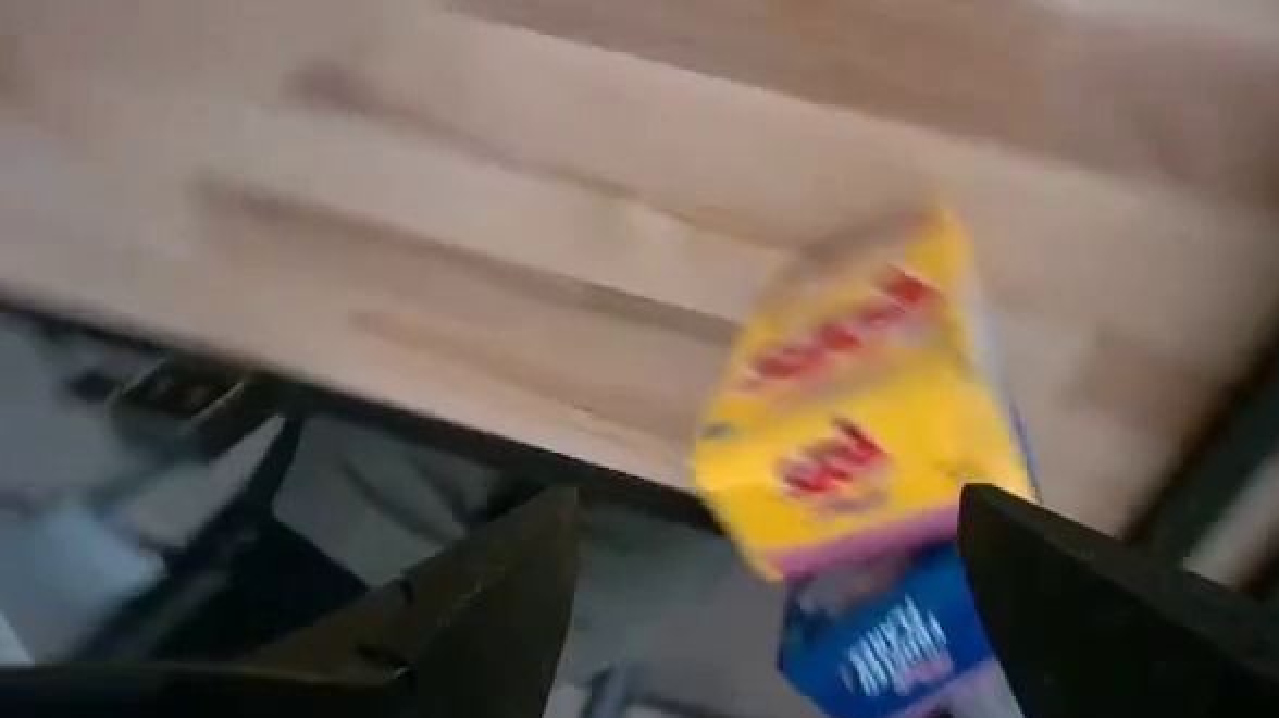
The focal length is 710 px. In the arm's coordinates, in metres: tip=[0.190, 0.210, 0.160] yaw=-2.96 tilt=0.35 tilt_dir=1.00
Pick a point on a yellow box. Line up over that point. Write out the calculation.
Yellow box: at (858, 392)
Going straight down, the gripper lands at: (861, 177)
Gap right in the picture ~ 0.009 m
Gap up in the picture ~ -0.010 m
Picture right, in the arm's axes = (cos(yaw), sin(yaw)) = (cos(-2.96), sin(-2.96)) = (-0.984, -0.181)
Picture up, in the arm's axes = (-sin(yaw), cos(yaw)) = (0.181, -0.984)
Move = gap right * picture right + gap up * picture up = 0.009 * (-0.984, -0.181) + (-0.010) * (0.181, -0.984) = (-0.011, 0.008) m
Goal = tip + move = (0.190, 0.210) + (-0.011, 0.008) = (0.179, 0.218) m
Length of the move = sqrt((-0.011)**2 + 0.008**2) = 0.014 m
Lined up to begin with (within 0.02 m)? 0.014 < 0.02, so yes
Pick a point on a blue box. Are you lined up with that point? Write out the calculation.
Blue box: at (903, 651)
Going straight down, the gripper lands at: (861, 177)
Gap right in the picture ~ 0.031 m
Gap up in the picture ~ -0.078 m
Picture right, in the arm's axes = (cos(yaw), sin(yaw)) = (cos(-2.96), sin(-2.96)) = (-0.984, -0.181)
Picture up, in the arm's axes = (-sin(yaw), cos(yaw)) = (0.181, -0.984)
Move = gap right * picture right + gap up * picture up = 0.031 * (-0.984, -0.181) + (-0.078) * (0.181, -0.984) = (-0.045, 0.071) m
Goal = tip + move = (0.190, 0.210) + (-0.045, 0.071) = (0.145, 0.281) m
Length of the move = sqrt((-0.045)**2 + 0.071**2) = 0.084 m
Lined up (within 0.02 m)? 0.084 >= 0.02, so no
